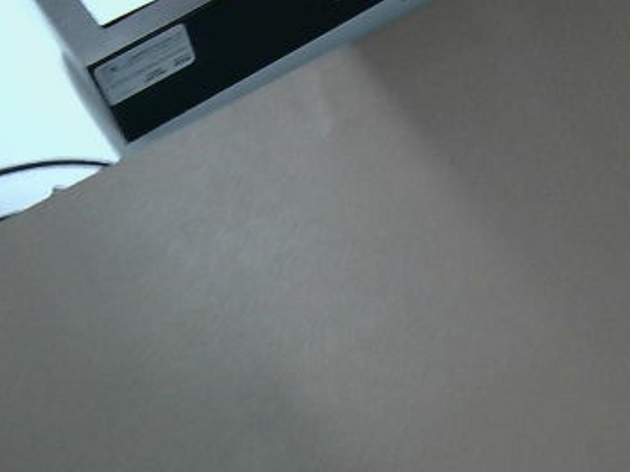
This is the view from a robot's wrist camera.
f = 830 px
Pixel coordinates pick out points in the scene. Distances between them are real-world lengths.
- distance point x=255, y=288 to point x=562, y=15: 176 millimeters
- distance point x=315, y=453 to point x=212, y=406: 41 millimeters
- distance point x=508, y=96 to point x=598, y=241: 73 millimeters
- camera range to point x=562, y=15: 356 millimeters
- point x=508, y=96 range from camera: 342 millimeters
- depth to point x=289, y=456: 290 millimeters
